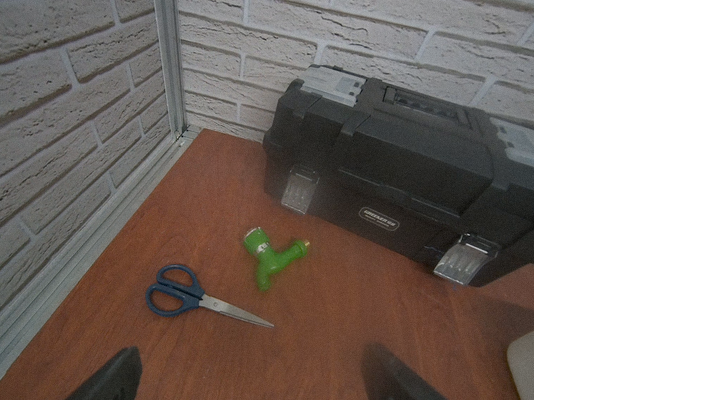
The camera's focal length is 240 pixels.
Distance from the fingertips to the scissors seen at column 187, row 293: 23.4 cm.
